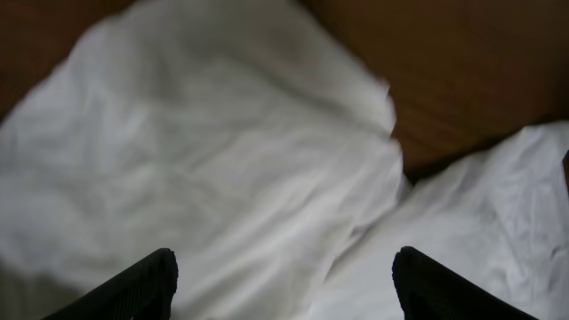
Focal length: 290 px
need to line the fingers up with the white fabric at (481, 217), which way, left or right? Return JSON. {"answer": "right"}
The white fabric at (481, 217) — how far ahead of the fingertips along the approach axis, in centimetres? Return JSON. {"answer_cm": 15.6}
